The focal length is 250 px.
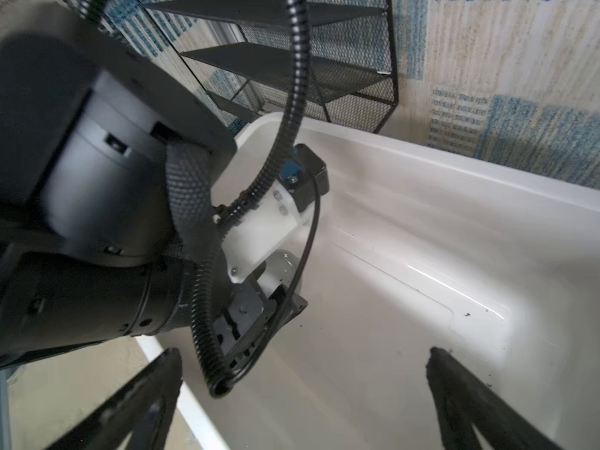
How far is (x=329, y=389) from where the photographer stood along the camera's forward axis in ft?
0.95

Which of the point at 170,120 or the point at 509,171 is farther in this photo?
the point at 509,171

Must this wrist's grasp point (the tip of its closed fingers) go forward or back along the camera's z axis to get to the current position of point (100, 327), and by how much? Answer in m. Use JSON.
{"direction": "forward", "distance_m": 0.019}

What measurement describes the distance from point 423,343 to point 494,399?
0.776ft

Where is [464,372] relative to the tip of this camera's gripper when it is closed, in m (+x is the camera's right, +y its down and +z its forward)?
(0.050, -0.006, -0.017)

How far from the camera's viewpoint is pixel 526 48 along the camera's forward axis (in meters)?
0.23

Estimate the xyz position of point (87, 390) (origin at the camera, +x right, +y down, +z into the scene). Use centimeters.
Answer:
(-33.5, 24.4, 40.9)

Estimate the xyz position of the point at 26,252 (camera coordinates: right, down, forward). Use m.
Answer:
(-0.092, 0.009, 0.087)

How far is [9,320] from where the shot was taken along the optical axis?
8.8 cm

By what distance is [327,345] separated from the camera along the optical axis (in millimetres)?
310

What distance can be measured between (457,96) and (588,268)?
229 mm

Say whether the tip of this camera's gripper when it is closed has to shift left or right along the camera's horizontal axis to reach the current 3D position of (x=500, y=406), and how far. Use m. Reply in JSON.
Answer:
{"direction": "right", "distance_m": 0.052}

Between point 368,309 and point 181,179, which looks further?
point 368,309

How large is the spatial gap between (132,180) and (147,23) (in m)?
0.54

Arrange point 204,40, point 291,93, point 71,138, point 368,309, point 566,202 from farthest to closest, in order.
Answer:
point 204,40, point 368,309, point 566,202, point 291,93, point 71,138

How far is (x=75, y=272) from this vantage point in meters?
0.10

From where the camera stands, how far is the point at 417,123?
0.38 m

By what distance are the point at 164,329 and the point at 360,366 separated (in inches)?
8.89

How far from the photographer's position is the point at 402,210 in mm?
253

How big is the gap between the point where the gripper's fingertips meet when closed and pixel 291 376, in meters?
0.25

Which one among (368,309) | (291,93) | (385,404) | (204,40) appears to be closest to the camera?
(291,93)

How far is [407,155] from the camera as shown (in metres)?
0.20

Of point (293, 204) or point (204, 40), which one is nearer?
point (293, 204)

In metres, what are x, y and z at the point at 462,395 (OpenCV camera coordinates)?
(0.048, 0.047, 0.074)

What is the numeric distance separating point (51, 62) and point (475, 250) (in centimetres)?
27.7

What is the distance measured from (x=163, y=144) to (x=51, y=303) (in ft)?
0.24

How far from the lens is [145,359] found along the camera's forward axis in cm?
39.8
